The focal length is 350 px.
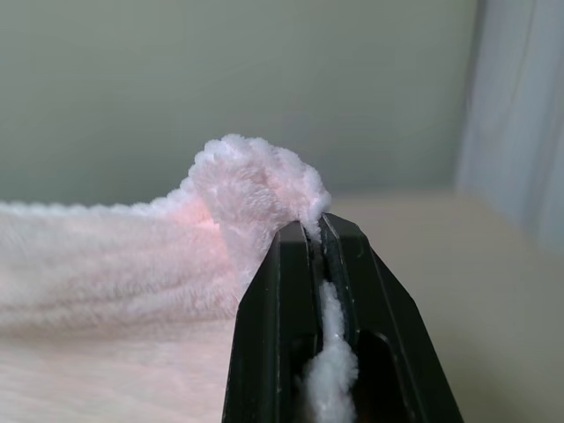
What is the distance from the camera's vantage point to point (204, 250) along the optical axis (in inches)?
4.26

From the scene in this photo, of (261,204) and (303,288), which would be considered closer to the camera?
(303,288)

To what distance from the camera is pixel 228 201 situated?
0.102 m

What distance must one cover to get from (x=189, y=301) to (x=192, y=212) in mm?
29

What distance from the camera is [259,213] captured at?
0.098 meters

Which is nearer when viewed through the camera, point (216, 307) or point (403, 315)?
point (403, 315)

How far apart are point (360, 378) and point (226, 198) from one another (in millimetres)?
61

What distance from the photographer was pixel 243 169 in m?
0.100

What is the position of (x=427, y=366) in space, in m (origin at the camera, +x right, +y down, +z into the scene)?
(0.024, 0.026, 0.057)

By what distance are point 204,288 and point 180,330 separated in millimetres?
18

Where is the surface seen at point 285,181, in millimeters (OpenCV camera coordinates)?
(2, -8, 98)

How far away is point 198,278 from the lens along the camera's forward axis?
111 mm

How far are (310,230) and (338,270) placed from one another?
2.0 cm

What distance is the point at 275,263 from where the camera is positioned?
0.236 ft

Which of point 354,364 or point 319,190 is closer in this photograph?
point 354,364

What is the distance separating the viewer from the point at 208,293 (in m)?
0.111

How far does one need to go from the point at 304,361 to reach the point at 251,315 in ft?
0.040

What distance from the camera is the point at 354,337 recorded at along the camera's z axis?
61 millimetres

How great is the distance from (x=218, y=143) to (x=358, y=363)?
0.072m

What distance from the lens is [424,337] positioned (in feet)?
0.198

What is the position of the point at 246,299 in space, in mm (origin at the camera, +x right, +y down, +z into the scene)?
(-6, 17, 66)
